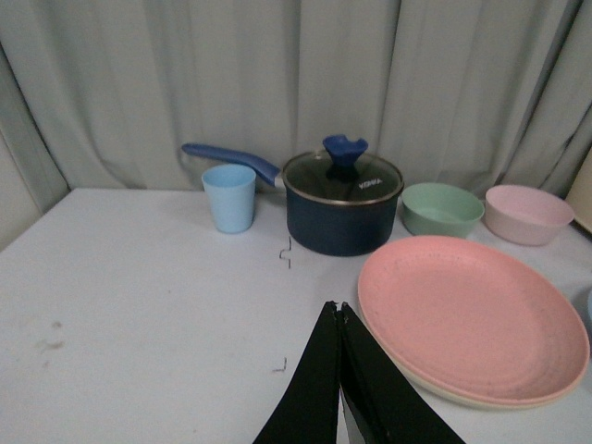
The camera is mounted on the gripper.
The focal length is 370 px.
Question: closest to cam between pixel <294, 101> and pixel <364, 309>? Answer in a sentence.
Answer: Looking at pixel <294, 101> and pixel <364, 309>, the camera sits closer to pixel <364, 309>.

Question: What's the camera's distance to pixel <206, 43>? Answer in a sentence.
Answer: Pixel <206, 43> lies at roughly 19.3 in from the camera.

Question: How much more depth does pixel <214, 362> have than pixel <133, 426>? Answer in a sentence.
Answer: The offset in depth of pixel <214, 362> relative to pixel <133, 426> is 2.0 in.

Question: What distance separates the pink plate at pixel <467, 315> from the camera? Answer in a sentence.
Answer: Judging by eye, the pink plate at pixel <467, 315> is 16.1 in from the camera.

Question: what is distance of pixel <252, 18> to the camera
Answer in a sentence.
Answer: From the viewpoint of this photo, pixel <252, 18> is 18.6 in away.

